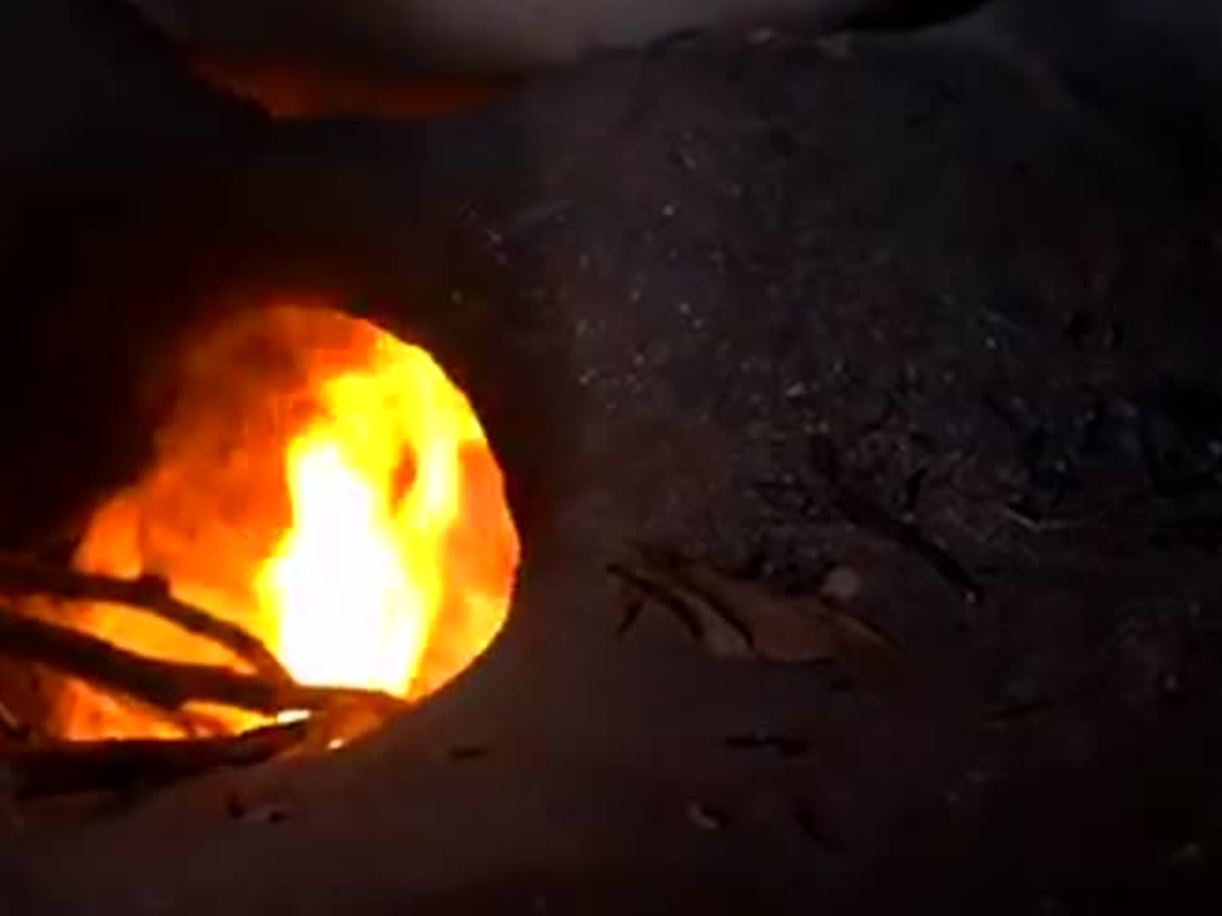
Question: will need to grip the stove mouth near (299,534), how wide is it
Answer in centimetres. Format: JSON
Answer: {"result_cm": 16.9}

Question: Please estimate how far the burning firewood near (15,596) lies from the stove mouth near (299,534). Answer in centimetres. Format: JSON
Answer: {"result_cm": 19.6}

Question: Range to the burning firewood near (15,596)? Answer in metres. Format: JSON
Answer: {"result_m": 1.619}

